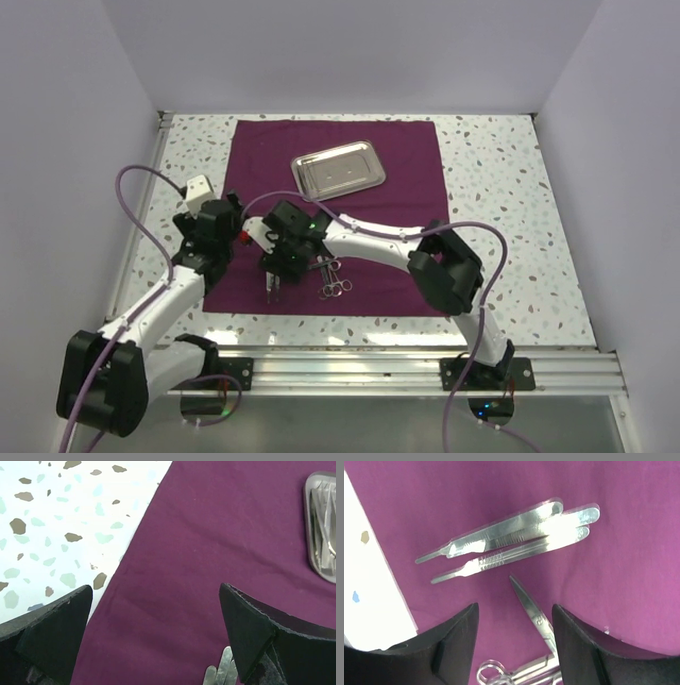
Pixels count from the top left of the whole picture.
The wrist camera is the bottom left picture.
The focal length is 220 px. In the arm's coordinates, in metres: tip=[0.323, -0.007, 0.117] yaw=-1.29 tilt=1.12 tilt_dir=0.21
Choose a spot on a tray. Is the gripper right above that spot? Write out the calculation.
Tray: pixel (327, 528)
Spot straight below the gripper: (147, 598)
Error right in the picture ≈ 0.246 m
Error up in the picture ≈ 0.096 m
Picture right, in the arm's axes = (cos(yaw), sin(yaw)) = (cos(-1.29), sin(-1.29)) = (0.277, -0.961)
Picture up, in the arm's axes = (-sin(yaw), cos(yaw)) = (0.961, 0.277)
Move = error right * picture right + error up * picture up = 0.246 * (0.277, -0.961) + 0.096 * (0.961, 0.277) = (0.160, -0.210) m
Goal = tip + move = (0.323, -0.007) + (0.160, -0.210) = (0.483, -0.217) m
Length of the move = sqrt(0.160^2 + (-0.210)^2) = 0.264 m
Lined up (within 0.02 m)? 0.264 >= 0.02, so no
